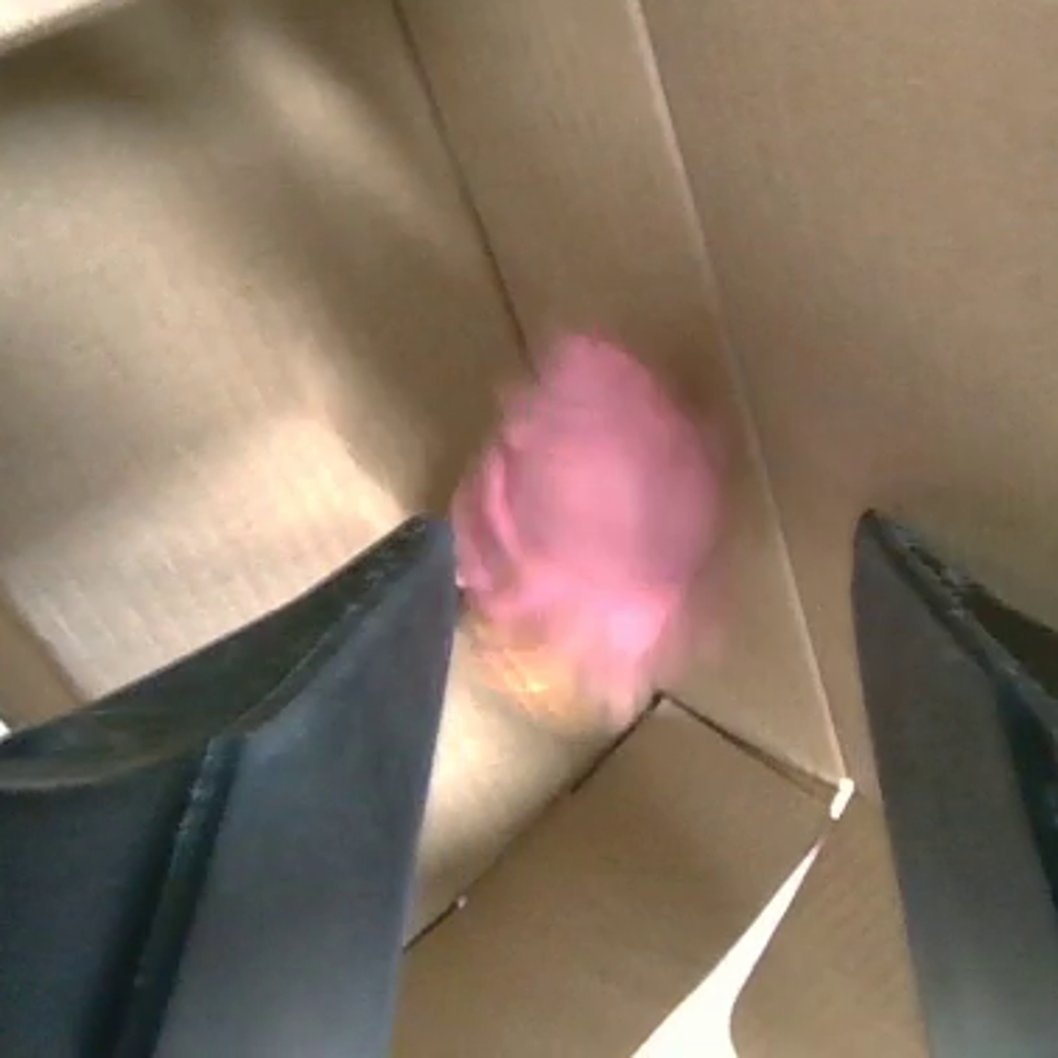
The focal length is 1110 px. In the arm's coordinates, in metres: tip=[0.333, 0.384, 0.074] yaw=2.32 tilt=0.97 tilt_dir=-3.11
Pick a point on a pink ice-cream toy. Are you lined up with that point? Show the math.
Pink ice-cream toy: pixel (586, 513)
Where the gripper would land if lowered vertically: (598, 518)
Error right in the picture ≈ -0.001 m
Error up in the picture ≈ 0.001 m
Picture right, in the arm's axes = (cos(yaw), sin(yaw)) = (cos(2.32), sin(2.32)) = (-0.681, 0.732)
Picture up, in the arm's axes = (-sin(yaw), cos(yaw)) = (-0.732, -0.681)
Move = error right × picture right + error up × picture up = -0.001 × (-0.681, 0.732) + 0.001 × (-0.732, -0.681) = (0.000, -0.001) m
Goal = tip + move = (0.333, 0.384) + (0.000, -0.001) = (0.333, 0.383) m
Distance to move = √(0.000² + (-0.001)²) = 0.001 m
Lined up (within 0.02 m)? 0.001 < 0.02, so yes
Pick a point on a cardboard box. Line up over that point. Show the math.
Cardboard box: pixel (1020, 99)
Where the gripper would land if lowered vertically: (598, 518)
Error right in the picture ≈ -0.005 m (measured parallel to the ground, though from here the point appears right of the landing spot)
Error up in the picture ≈ 0.055 m
Picture right, in the arm's axes = (cos(yaw), sin(yaw)) = (cos(2.32), sin(2.32)) = (-0.681, 0.732)
Picture up, in the arm's axes = (-sin(yaw), cos(yaw)) = (-0.732, -0.681)
Move = error right × picture right + error up × picture up = -0.005 × (-0.681, 0.732) + 0.055 × (-0.732, -0.681) = (-0.037, -0.041) m
Goal = tip + move = (0.333, 0.384) + (-0.037, -0.041) = (0.296, 0.343) m
Distance to move = √((-0.037)² + (-0.041)²) = 0.055 m
Lined up to begin with (within 0.02 m)? 0.055 ≥ 0.02, so no
